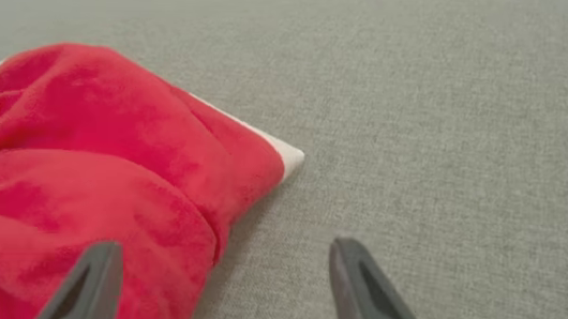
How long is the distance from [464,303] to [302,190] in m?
0.074

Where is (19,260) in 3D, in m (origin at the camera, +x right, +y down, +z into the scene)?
(-0.069, 0.026, 0.130)

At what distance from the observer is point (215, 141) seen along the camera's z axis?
0.186m

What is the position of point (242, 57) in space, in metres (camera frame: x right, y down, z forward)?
(-0.023, -0.056, 0.299)

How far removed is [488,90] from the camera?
24.6 centimetres

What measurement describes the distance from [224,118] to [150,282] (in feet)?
0.255

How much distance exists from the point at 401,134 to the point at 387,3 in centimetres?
14.0

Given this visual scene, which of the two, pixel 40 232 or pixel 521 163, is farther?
pixel 521 163

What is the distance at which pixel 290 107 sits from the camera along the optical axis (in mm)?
252

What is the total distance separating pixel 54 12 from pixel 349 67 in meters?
0.245

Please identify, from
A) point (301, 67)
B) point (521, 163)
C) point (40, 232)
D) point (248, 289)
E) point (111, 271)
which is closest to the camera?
point (111, 271)

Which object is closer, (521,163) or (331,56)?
(521,163)

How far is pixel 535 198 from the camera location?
0.189m

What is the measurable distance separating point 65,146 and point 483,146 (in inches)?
6.28

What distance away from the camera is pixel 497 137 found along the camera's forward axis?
218 mm

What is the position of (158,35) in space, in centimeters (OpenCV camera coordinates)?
(-8.0, -7.7, 33.8)

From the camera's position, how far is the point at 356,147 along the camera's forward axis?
0.224 meters

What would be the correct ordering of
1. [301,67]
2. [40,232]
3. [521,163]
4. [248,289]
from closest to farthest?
[40,232] → [248,289] → [521,163] → [301,67]

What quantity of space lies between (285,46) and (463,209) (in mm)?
154

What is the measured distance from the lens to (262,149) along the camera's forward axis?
7.69 inches

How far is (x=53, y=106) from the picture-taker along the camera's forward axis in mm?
192

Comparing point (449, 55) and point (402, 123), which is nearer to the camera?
point (402, 123)

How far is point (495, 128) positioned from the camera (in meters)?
0.223
